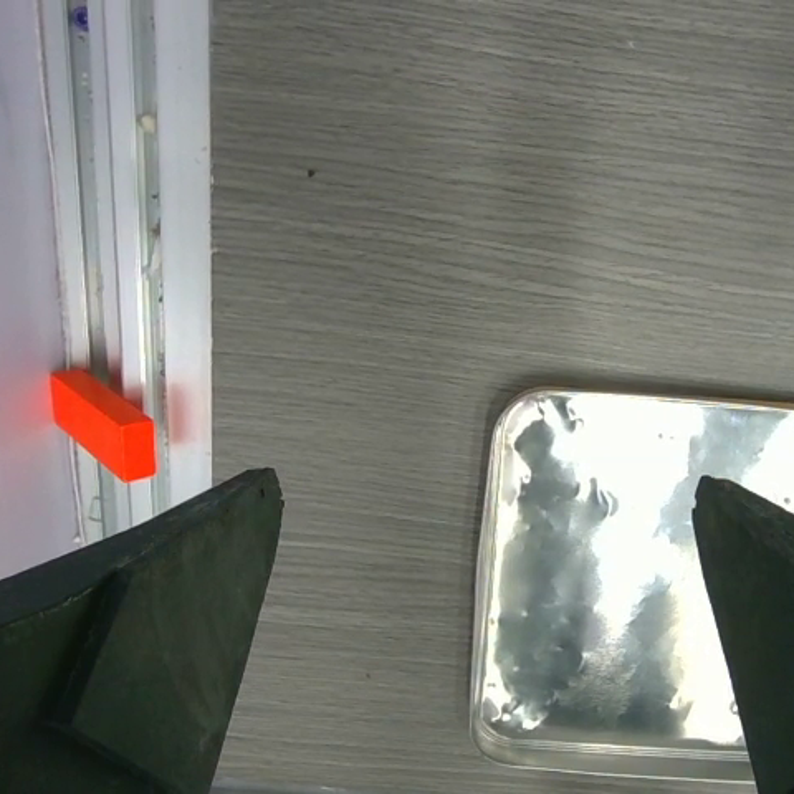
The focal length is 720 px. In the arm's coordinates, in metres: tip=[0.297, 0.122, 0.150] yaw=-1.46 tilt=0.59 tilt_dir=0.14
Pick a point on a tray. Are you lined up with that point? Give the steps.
Tray: pixel (602, 698)
Where the gripper would land: (494, 349)
Gap right in the image ≈ 0.051 m
Gap up in the image ≈ -0.166 m
Image right, in the arm's axes = (cos(yaw), sin(yaw)) = (cos(-1.46), sin(-1.46)) = (0.111, -0.994)
Image up, in the arm's axes = (-sin(yaw), cos(yaw)) = (0.994, 0.111)
Move = gap right × image right + gap up × image up = 0.051 × (0.111, -0.994) + (-0.166) × (0.994, 0.111) = (-0.159, -0.069) m
New position = tip + move = (0.297, 0.122) + (-0.159, -0.069) = (0.138, 0.053) m
Length of the move = √((-0.159)² + (-0.069)²) = 0.173 m
Lined up (within 0.02 m)? 0.173 ≥ 0.02, so no
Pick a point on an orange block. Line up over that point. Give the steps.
Orange block: pixel (101, 420)
Where the gripper would land: (494, 349)
Gap right in the image ≈ -0.163 m
Gap up in the image ≈ -0.032 m
Image right, in the arm's axes = (cos(yaw), sin(yaw)) = (cos(-1.46), sin(-1.46)) = (0.111, -0.994)
Image up, in the arm's axes = (-sin(yaw), cos(yaw)) = (0.994, 0.111)
Move = gap right × image right + gap up × image up = -0.163 × (0.111, -0.994) + (-0.032) × (0.994, 0.111) = (-0.050, 0.158) m
New position = tip + move = (0.297, 0.122) + (-0.050, 0.158) = (0.247, 0.280) m
Length of the move = √((-0.050)² + 0.158²) = 0.166 m
Lined up before the move (within 0.02 m)? 0.166 ≥ 0.02, so no
